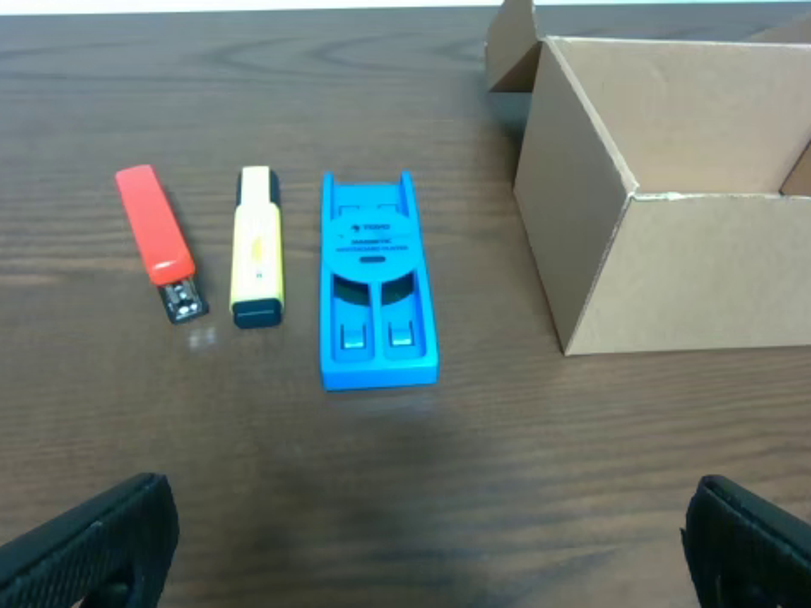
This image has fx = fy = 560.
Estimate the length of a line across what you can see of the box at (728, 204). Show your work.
True size ≈ 16.6 cm
Edges: (728, 43), (728, 346)
Apparent size = 346 − 43 = 303 px
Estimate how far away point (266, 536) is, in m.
0.211
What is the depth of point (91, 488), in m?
0.218
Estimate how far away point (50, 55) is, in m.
0.450
